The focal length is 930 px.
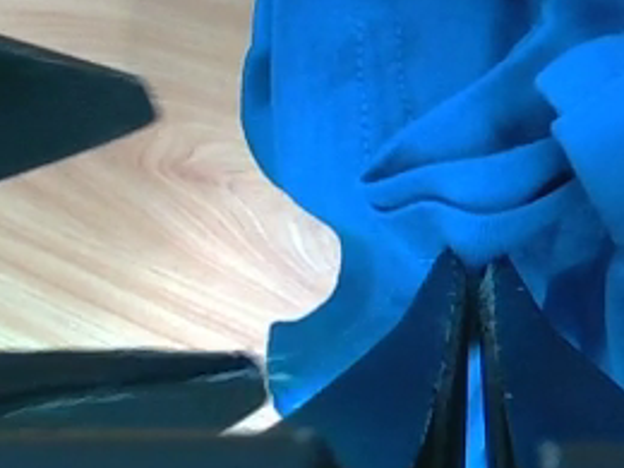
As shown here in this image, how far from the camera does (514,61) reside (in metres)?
0.134

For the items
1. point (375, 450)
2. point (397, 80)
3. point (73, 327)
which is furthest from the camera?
point (73, 327)

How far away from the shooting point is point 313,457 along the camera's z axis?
1.43 inches

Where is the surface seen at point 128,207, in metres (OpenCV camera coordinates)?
(-0.054, -0.009, 0.297)

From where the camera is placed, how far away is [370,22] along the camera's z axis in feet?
0.470

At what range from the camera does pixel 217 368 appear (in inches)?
5.97

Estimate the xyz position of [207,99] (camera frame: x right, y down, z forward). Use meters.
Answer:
(-0.029, -0.039, 0.275)

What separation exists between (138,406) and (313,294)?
0.458 feet

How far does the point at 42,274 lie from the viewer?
0.319 m

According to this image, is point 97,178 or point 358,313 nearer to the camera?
point 358,313

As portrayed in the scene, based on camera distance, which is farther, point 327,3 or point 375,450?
point 327,3

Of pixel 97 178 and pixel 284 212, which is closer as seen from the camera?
pixel 284 212

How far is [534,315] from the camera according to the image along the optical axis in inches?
4.45

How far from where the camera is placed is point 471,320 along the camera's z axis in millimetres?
122

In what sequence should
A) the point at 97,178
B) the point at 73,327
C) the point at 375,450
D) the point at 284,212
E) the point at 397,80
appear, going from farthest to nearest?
the point at 73,327 > the point at 97,178 > the point at 284,212 > the point at 397,80 > the point at 375,450

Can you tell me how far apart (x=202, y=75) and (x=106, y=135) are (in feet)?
0.227

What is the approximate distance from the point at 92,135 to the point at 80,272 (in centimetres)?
11.1

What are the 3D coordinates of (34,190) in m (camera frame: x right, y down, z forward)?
(-0.085, -0.014, 0.310)

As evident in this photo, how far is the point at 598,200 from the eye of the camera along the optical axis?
5.10 inches

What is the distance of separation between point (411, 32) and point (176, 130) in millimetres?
148

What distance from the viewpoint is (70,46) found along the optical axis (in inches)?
11.38

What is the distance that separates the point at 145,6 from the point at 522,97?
16.7 cm

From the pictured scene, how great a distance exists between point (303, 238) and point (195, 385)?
0.130 m
